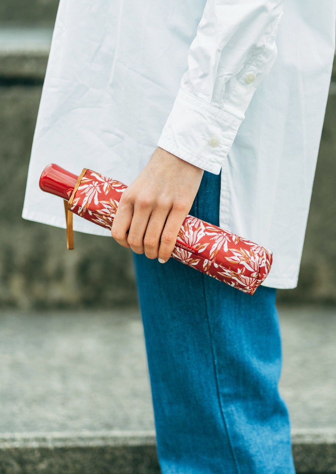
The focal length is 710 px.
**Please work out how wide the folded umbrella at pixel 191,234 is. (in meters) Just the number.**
0.050

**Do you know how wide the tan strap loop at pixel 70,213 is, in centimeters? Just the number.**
0.8

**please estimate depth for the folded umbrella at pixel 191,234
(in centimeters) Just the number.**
79.1

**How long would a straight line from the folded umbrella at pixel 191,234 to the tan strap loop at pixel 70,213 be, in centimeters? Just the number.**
15.9

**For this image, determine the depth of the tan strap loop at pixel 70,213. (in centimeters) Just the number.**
85.3

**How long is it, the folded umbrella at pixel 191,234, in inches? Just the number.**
10.9

